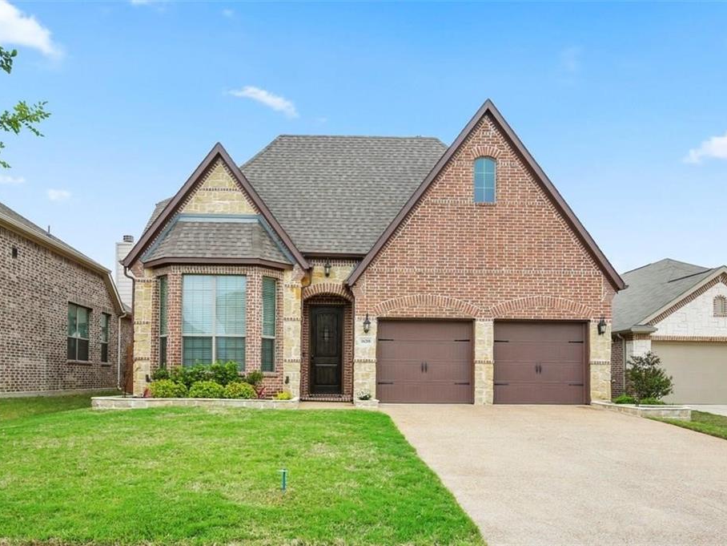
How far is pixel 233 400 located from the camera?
1536cm

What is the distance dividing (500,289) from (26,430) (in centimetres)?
1096

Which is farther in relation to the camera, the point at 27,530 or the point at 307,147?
the point at 307,147

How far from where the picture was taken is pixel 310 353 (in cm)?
1919

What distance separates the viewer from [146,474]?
8624mm

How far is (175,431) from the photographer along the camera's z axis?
11.5 meters

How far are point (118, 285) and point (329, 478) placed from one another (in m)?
28.2

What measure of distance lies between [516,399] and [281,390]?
5.80m

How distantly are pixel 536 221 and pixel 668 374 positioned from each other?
321 inches

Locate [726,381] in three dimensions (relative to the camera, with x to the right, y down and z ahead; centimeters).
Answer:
(1134, 337, 2311)

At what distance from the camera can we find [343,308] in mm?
19199

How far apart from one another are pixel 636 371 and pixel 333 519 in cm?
1312

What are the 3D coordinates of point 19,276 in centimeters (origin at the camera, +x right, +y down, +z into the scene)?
(-951, 9, 2028)

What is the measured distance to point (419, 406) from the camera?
17.2 m

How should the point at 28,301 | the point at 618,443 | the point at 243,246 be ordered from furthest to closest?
1. the point at 28,301
2. the point at 243,246
3. the point at 618,443

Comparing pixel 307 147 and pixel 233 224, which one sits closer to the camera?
pixel 233 224

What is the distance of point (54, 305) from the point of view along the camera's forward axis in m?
22.7

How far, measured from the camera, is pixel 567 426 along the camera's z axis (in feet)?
46.5

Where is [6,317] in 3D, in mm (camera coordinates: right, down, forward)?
(-9467, 1167, 19455)

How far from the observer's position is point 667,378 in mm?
18639

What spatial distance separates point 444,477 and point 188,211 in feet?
36.0

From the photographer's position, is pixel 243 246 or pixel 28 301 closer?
pixel 243 246

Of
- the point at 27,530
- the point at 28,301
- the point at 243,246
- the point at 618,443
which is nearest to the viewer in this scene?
the point at 27,530
